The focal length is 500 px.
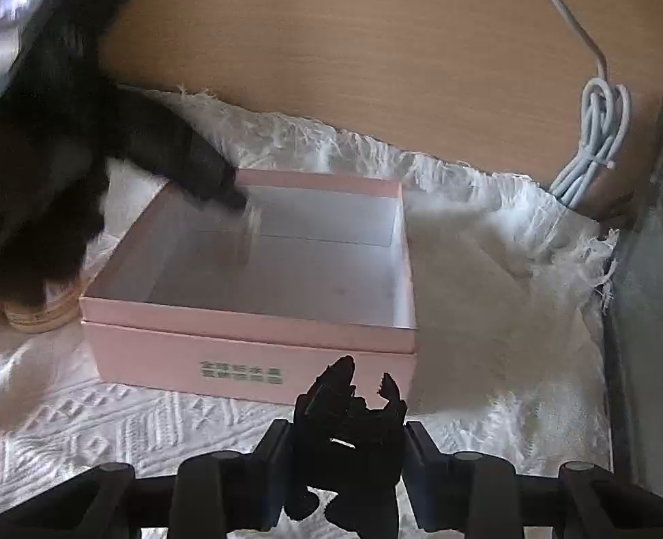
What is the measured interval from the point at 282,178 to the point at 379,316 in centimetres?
14.7

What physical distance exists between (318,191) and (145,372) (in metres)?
0.216

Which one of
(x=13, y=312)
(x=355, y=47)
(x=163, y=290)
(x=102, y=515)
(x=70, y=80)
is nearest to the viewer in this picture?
(x=102, y=515)

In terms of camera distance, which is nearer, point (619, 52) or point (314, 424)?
point (314, 424)

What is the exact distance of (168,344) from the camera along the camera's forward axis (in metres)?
0.285

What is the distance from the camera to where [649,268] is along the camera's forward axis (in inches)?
12.13

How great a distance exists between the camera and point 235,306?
14.96 inches

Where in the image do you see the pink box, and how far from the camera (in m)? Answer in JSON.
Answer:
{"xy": [242, 352], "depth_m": 0.283}

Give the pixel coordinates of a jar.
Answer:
(41,313)

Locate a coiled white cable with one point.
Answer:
(597, 137)

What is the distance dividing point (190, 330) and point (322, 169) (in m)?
0.243

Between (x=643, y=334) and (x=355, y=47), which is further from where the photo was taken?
(x=355, y=47)

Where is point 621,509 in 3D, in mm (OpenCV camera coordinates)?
(49, 40, 70)

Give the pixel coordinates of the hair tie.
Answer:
(249, 227)

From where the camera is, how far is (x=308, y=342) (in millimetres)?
276

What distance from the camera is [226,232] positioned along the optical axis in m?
0.465

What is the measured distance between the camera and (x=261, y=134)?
0.486 meters

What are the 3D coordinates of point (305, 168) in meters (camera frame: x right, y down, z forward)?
(-0.024, -0.095, 0.479)

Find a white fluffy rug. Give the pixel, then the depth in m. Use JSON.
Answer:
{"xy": [502, 234], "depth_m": 0.440}

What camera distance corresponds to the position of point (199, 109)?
0.483 m

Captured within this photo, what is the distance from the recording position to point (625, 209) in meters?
0.404

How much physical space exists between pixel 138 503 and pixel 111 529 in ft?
0.046
